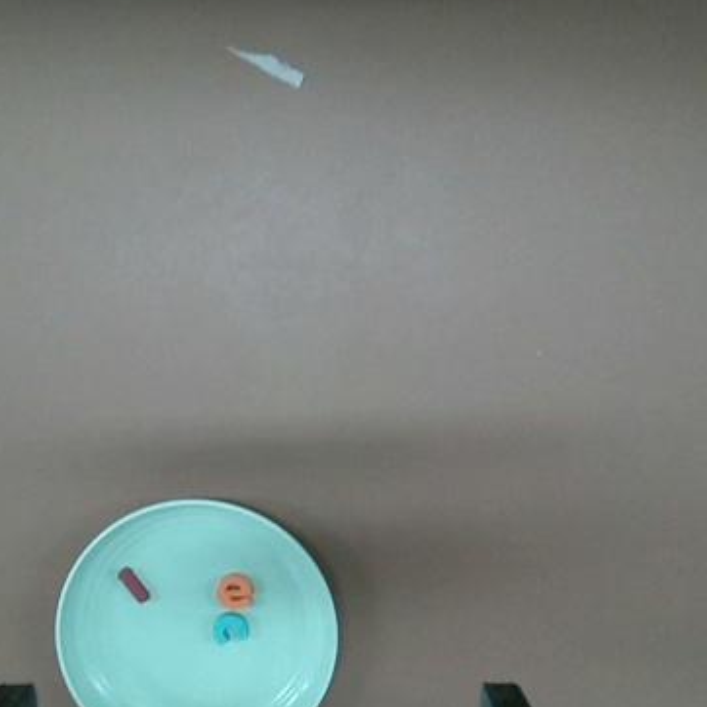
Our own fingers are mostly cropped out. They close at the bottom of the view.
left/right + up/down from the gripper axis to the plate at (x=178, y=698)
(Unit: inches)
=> 3.4 inches left and 7.0 inches down.
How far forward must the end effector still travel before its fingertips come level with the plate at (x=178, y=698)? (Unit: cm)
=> 37.3 centimeters.
